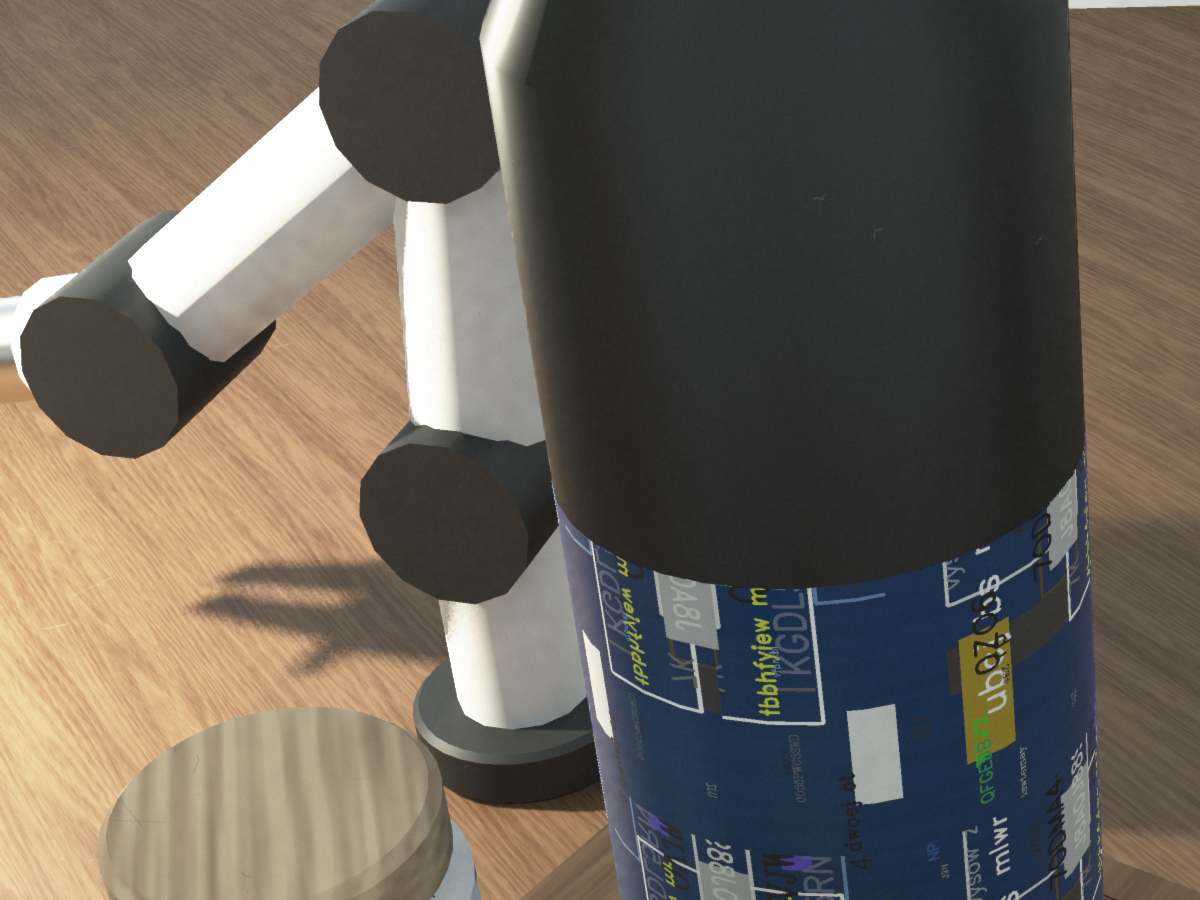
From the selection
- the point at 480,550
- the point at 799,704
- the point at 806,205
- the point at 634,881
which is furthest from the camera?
the point at 480,550

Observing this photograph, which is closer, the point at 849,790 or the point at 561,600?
the point at 849,790

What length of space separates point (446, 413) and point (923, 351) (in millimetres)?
946

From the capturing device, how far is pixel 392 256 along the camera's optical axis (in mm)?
2056

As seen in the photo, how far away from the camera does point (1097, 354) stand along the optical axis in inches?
68.82

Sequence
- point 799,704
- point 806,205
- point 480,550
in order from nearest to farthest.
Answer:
point 806,205 → point 799,704 → point 480,550

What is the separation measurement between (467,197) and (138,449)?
10.29 inches

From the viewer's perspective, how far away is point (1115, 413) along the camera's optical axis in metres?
1.673

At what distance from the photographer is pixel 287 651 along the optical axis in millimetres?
1552

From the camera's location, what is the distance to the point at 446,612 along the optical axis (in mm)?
1369

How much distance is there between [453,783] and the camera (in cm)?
139.1

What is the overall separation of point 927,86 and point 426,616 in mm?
1254

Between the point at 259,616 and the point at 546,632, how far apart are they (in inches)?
11.78

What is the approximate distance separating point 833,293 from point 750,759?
0.084 m

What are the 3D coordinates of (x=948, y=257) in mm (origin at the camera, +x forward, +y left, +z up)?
(345, -49, 27)

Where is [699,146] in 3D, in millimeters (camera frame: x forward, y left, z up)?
(333, -14, 41)

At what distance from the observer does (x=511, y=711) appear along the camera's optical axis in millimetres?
1381

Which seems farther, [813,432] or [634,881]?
[634,881]

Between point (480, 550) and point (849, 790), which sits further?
point (480, 550)

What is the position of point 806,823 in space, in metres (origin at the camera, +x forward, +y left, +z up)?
(0.390, -0.033, -0.060)

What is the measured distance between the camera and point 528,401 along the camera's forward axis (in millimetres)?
1292

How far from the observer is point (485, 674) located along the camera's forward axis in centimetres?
137.3

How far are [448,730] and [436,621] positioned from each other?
0.173m
